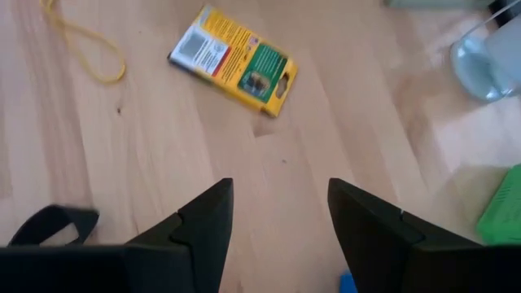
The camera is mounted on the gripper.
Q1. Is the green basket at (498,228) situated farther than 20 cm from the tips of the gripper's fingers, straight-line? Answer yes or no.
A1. yes

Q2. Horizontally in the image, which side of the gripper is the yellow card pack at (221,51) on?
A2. left

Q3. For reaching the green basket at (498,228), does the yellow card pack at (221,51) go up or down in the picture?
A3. down

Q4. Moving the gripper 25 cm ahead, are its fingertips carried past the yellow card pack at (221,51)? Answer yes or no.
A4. yes

